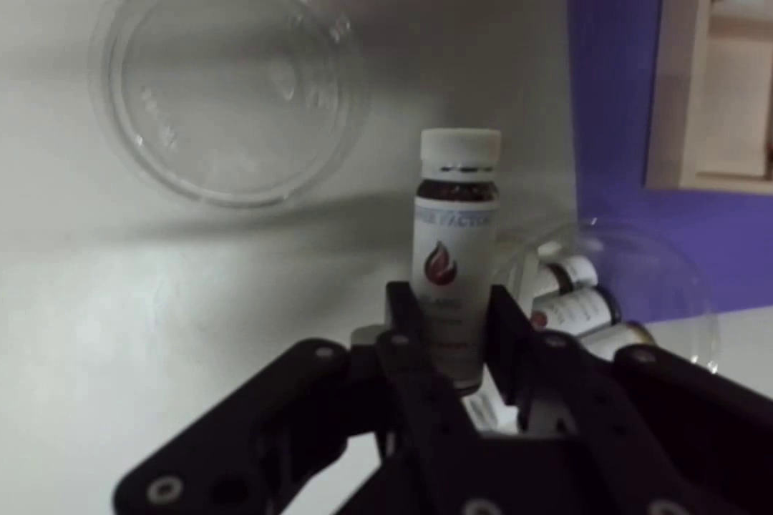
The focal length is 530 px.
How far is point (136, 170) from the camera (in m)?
0.243
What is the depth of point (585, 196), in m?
0.287
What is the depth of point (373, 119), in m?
0.261
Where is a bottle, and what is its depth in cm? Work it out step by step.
Position in the image: (461, 151)
Endpoints: (413, 258), (492, 263)
Span in pixels = √((492 − 413)² + (263 − 258)²) = 79 px
Physical span ≈ 2.3 cm
Depth = focal length × physical span / span in pixels = 530 × 2.3 / 79 = 15.4 cm
